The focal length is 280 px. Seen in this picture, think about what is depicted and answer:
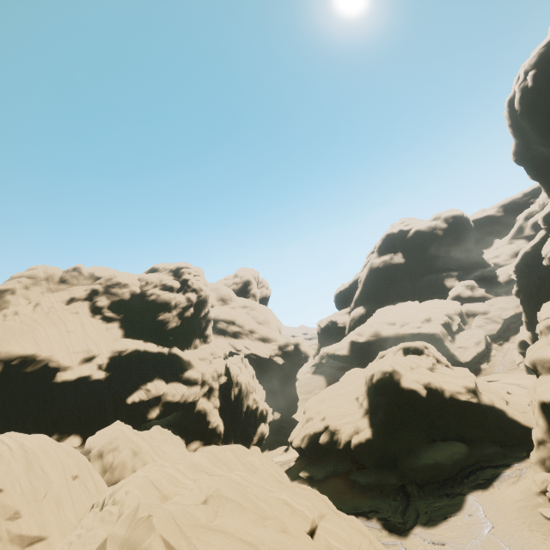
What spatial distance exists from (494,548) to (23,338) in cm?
4803

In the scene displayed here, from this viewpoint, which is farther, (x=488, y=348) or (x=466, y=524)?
(x=488, y=348)

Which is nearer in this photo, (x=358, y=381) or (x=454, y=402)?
(x=454, y=402)

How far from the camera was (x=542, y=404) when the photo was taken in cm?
2395

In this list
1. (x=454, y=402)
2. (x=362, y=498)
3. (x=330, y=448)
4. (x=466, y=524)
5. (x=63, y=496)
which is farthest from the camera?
(x=330, y=448)

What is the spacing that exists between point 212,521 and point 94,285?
154 feet

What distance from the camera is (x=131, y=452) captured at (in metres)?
23.0

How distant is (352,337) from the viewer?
75.4m

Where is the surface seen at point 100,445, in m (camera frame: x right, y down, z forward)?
(-15.41, 15.10, 24.34)

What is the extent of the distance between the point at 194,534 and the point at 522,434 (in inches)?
1529

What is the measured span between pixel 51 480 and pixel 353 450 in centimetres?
2777

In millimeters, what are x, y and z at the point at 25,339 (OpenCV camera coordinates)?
(-29249, 7501, 32219)

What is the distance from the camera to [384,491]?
92.1ft

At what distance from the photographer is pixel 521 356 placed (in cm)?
5216

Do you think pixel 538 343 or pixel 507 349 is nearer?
pixel 538 343

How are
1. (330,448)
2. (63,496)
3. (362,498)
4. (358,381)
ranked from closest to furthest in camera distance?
(63,496) < (362,498) < (330,448) < (358,381)

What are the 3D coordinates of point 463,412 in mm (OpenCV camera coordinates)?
(21457, 15690, 31281)

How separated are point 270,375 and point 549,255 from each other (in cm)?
5469

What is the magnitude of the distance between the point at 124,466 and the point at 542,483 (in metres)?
32.9

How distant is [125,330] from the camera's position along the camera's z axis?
4325 centimetres

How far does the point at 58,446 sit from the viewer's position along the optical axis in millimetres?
17766

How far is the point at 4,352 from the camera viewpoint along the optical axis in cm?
2983

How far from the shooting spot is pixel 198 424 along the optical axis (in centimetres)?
3784
